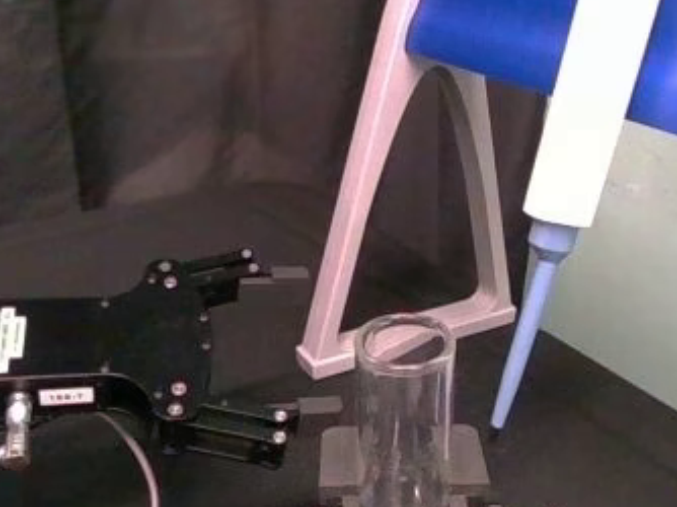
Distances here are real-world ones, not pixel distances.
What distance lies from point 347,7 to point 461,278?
31.7 centimetres

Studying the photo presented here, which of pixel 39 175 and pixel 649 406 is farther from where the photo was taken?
pixel 39 175

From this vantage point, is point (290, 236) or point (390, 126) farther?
point (290, 236)

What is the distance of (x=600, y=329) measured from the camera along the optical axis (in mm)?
918

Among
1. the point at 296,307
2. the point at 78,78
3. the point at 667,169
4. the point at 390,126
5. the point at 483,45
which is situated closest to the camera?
the point at 483,45

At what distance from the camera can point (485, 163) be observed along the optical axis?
520mm

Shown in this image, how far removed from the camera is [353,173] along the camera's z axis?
481 millimetres

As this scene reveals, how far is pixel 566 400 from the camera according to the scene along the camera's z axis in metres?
0.494

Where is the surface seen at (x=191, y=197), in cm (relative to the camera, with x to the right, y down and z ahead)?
(-14.7, -5.7, 80.1)

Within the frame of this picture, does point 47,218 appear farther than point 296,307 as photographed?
Yes

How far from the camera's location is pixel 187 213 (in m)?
0.762

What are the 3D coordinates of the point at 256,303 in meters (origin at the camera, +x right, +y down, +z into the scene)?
(-0.061, 0.036, 0.599)

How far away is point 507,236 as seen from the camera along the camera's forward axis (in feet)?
2.927

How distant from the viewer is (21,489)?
0.417m

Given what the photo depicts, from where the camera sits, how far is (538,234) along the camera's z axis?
33.4cm

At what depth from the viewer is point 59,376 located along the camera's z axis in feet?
1.037

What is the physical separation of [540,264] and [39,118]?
516mm

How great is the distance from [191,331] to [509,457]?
0.667 feet

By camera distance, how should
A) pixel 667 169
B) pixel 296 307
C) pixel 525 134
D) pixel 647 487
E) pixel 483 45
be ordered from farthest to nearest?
pixel 525 134 > pixel 667 169 > pixel 296 307 > pixel 647 487 > pixel 483 45

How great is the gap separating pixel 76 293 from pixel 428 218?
0.436 meters

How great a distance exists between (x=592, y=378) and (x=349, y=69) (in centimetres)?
43.6

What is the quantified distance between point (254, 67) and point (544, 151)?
52.3 centimetres

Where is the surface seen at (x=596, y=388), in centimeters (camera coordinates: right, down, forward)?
(16.2, 8.4, 50.7)
